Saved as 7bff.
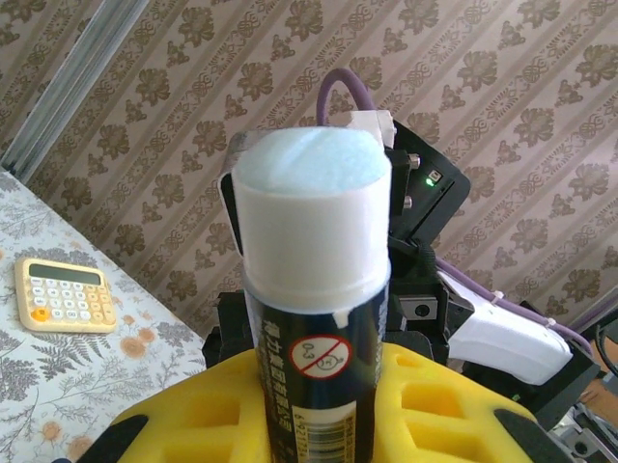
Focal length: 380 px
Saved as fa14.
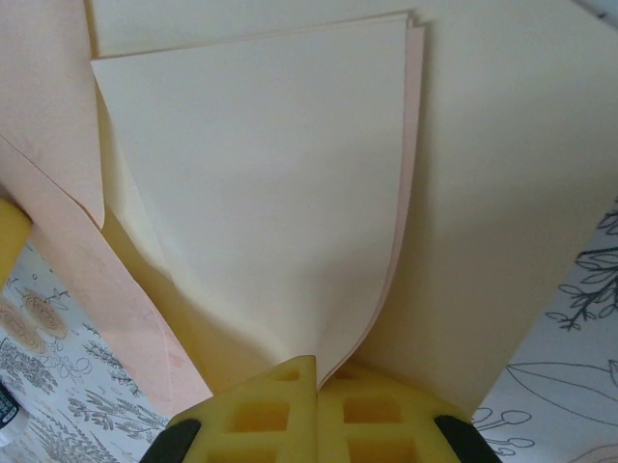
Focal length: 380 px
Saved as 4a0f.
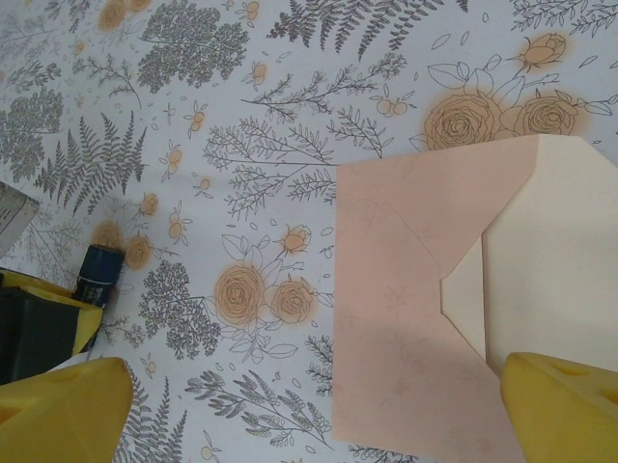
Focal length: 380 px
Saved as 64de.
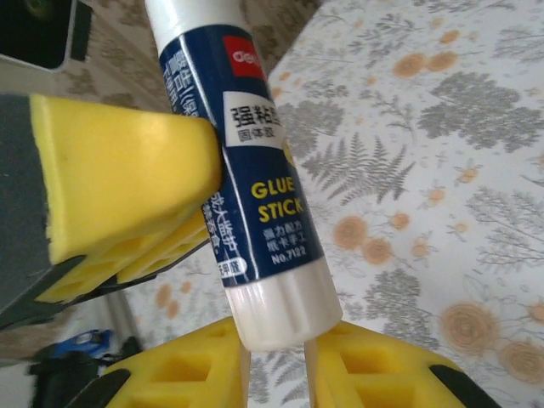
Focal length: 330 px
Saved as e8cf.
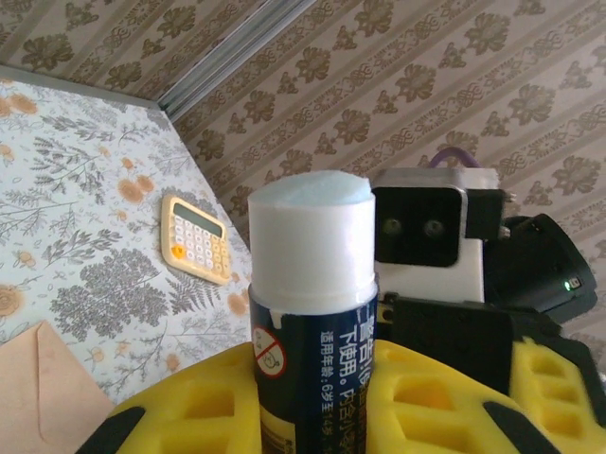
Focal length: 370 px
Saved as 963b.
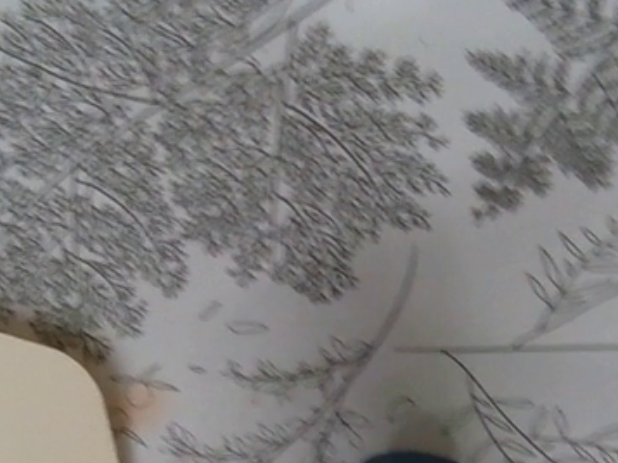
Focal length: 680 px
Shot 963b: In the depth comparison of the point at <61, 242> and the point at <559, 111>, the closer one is the point at <559, 111>.
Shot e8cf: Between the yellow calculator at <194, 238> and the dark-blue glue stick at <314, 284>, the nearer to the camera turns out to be the dark-blue glue stick.
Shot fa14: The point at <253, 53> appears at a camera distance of 6.9cm.
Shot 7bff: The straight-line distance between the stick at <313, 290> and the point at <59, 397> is 53.6cm.
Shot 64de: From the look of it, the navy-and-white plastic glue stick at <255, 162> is 7.0cm from the camera.
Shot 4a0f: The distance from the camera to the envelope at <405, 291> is 20.5cm.
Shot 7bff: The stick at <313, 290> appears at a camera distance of 5.5cm.
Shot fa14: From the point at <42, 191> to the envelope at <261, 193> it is 8.8cm.
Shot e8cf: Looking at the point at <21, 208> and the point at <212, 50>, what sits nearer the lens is the point at <21, 208>.
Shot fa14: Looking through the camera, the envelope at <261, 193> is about 8.3cm away.
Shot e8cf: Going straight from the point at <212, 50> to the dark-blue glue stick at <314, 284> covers 77.4cm.
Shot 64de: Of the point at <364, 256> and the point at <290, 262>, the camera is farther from the point at <364, 256>.
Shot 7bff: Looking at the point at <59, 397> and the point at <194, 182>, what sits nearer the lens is the point at <59, 397>.
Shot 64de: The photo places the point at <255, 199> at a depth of 7.0cm.
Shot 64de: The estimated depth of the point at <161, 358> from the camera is 6.7cm.
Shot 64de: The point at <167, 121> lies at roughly 6.7cm from the camera.
